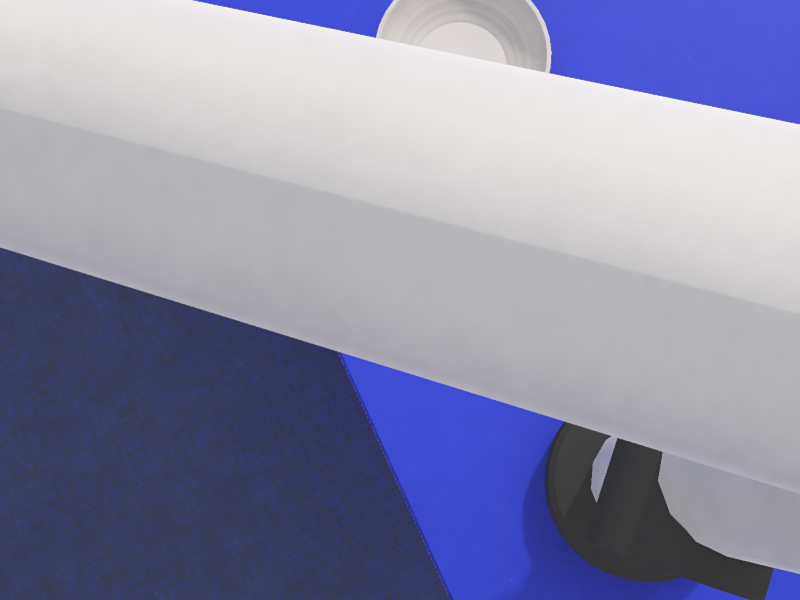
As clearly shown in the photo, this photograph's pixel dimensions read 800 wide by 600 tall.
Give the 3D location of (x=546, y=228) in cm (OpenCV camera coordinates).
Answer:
(3.1, -1.5, 28.9)

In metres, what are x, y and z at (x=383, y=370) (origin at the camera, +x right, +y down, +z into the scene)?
(-0.012, 0.051, 0.974)

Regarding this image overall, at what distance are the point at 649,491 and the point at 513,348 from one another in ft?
1.488

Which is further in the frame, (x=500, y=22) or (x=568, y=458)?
(x=500, y=22)

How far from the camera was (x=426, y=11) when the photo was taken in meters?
1.000

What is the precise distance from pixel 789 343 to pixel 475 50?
762 mm

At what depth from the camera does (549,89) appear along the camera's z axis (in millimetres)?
311

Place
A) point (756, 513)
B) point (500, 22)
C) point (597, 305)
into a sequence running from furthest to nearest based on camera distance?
1. point (500, 22)
2. point (756, 513)
3. point (597, 305)

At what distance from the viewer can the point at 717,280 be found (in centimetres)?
27.5

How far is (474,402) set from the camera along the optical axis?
97.1 cm

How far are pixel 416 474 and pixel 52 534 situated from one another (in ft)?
3.510

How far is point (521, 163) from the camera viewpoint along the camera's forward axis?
0.967 feet

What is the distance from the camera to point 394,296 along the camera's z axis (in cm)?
30.8

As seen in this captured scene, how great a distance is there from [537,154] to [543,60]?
2.303 ft

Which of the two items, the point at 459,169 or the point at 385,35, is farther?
the point at 385,35

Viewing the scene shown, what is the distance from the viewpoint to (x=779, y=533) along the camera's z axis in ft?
1.959

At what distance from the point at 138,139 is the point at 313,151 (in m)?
0.047

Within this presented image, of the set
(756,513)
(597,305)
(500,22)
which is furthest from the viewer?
(500,22)

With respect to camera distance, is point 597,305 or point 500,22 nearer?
point 597,305

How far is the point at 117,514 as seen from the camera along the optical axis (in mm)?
1892

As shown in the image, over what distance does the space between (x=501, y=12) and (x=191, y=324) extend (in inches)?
40.80

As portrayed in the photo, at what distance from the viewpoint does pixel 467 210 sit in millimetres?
296

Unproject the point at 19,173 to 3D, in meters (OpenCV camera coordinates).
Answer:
(-0.098, -0.033, 0.347)
